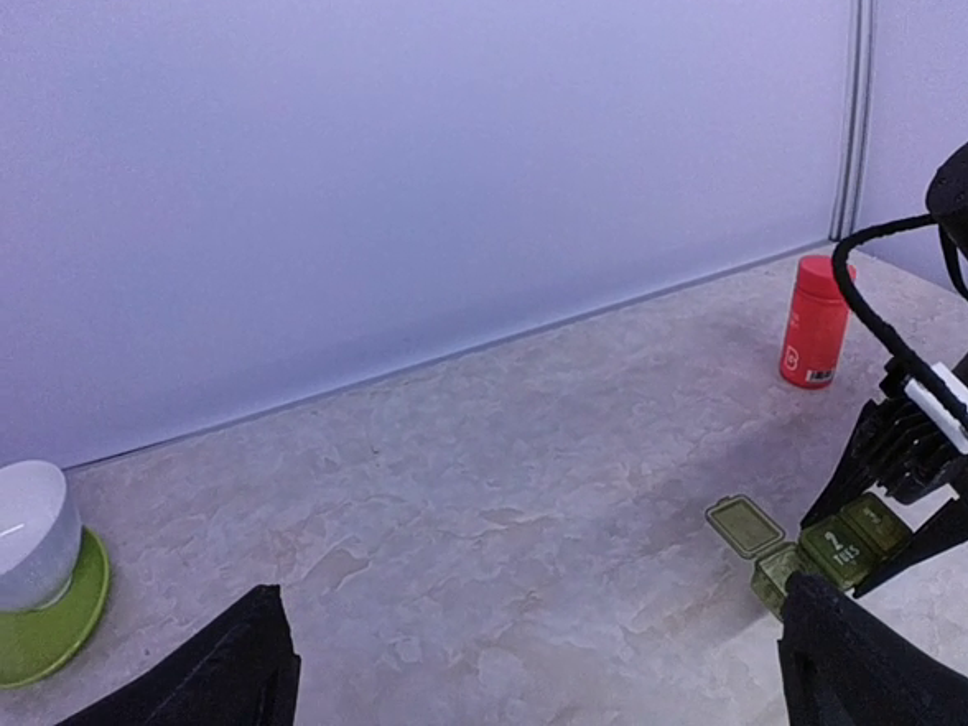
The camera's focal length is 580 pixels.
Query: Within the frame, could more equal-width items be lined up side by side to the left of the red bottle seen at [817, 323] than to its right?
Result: Yes
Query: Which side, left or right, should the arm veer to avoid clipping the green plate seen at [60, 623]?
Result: Right
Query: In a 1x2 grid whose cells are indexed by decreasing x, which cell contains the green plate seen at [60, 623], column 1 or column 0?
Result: Column 1
